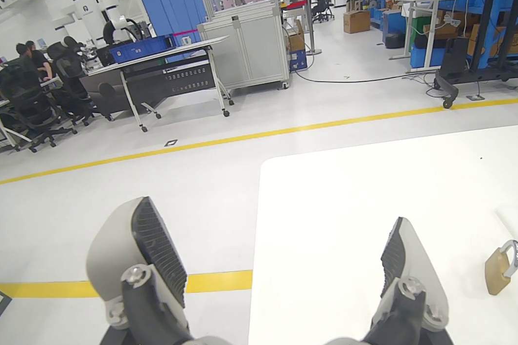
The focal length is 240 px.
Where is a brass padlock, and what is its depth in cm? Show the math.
Pixel: (498, 270)
Opposite edges: (490, 256), (512, 275)
Apparent size = sqrt((512 - 490)**2 + (275 - 256)**2) = 29 px
Actual size ~ 3.2 cm
Distance from the camera = focal length * actual size / apparent size = 240 * 3.2 / 29 = 26.5 cm
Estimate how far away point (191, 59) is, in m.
2.306
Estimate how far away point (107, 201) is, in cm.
180.3
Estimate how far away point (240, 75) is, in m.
3.021
